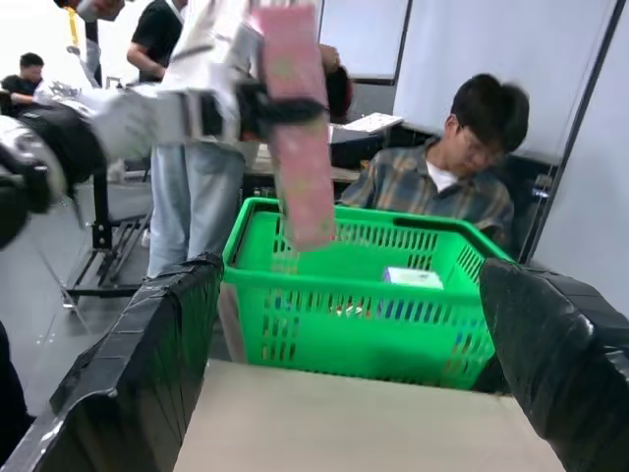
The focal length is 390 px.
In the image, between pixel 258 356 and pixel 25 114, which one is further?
pixel 258 356

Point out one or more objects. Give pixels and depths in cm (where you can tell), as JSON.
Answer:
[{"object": "person", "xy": [463, 147], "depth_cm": 94.3}, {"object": "long pink carton", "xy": [300, 157]}, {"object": "basket", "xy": [363, 314]}]

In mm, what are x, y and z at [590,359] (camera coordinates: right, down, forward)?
(46, 20, 63)

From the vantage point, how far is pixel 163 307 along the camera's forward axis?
0.229 feet

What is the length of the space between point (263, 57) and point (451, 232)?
0.509 metres

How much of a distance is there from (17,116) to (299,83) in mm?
226

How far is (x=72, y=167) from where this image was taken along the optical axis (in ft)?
0.998

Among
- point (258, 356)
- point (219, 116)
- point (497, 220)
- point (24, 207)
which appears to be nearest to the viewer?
point (24, 207)

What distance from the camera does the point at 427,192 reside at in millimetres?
1052

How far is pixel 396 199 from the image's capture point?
108.1cm

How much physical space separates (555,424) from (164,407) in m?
0.071

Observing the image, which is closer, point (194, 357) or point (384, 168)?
point (194, 357)

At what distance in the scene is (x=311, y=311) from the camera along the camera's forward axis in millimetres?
489

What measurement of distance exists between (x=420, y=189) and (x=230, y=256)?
67.8 centimetres

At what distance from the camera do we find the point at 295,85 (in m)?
0.354

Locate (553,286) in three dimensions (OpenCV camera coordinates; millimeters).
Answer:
(47, 9, 74)

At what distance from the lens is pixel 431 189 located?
104.5 cm

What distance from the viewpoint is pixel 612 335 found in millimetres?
62
